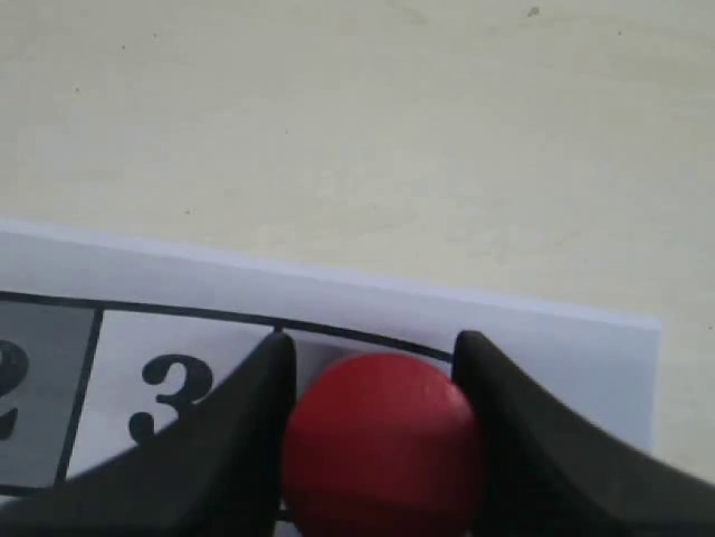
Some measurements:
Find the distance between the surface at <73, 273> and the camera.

Roughly 13.7 cm.

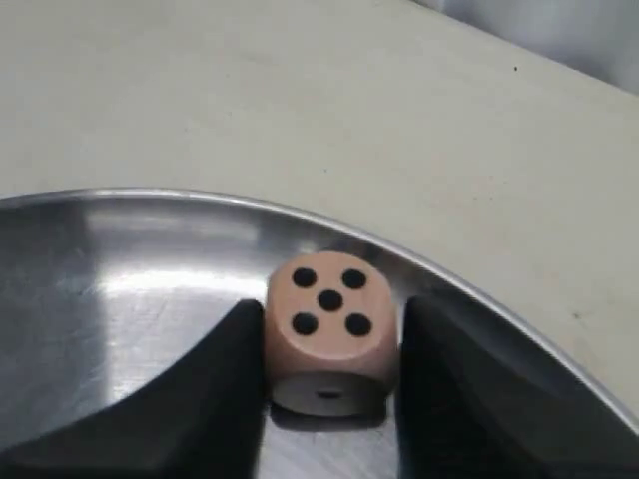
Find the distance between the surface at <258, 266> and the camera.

Roughly 14.0 cm.

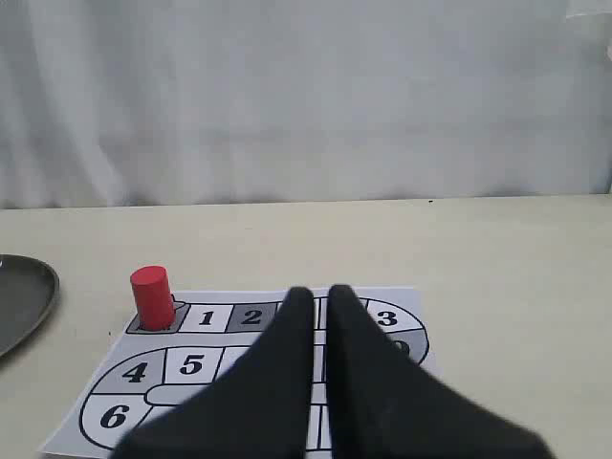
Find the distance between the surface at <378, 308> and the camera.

Roughly 48.0 cm.

